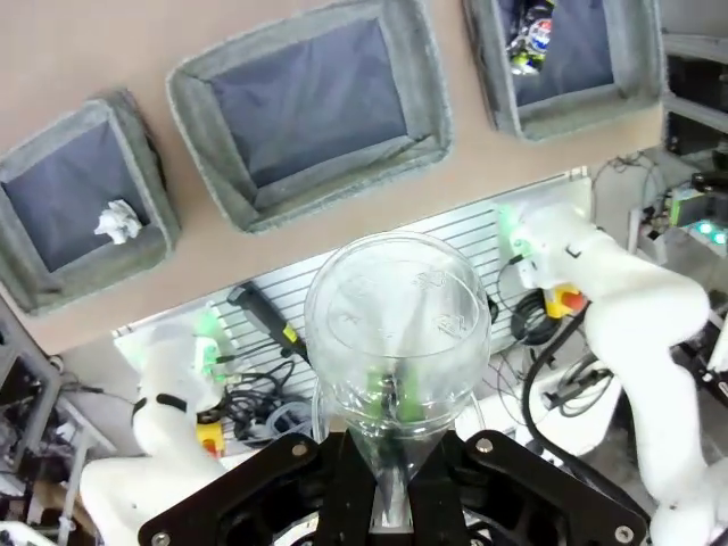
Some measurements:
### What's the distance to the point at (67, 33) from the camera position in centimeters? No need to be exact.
34cm

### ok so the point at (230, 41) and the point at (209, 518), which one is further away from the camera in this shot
the point at (230, 41)

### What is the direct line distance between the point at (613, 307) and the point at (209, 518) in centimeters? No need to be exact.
60cm

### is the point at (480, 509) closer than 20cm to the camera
yep

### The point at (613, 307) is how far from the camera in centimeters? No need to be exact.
53cm

